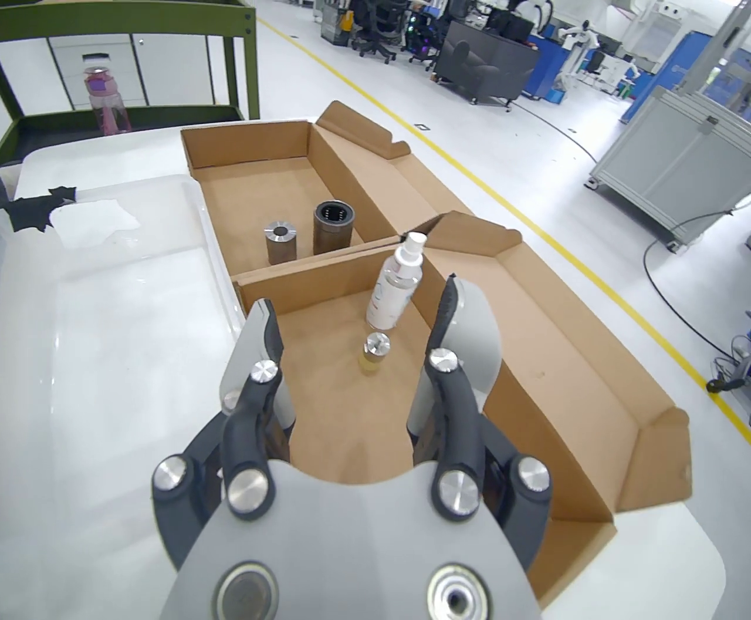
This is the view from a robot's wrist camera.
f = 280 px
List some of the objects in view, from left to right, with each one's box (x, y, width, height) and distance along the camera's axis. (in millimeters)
- pink water bottle: [84, 66, 47, 69]; 656 mm
- gray metal cabinet: [133, 33, 81, 72]; 1496 mm
- brown cardboard box: [183, 102, 508, 504]; 291 mm
- silver metal cylinder: [264, 221, 33, 44]; 337 mm
- silver metal cylinder: [313, 200, 42, 55]; 377 mm
- black office chair: [350, 0, 60, 64]; 3437 mm
- silver metal cylinder: [363, 332, 28, 31]; 278 mm
- clear spray bottle: [366, 232, 61, 99]; 265 mm
- black office chair: [584, 49, 21, 26]; 4722 mm

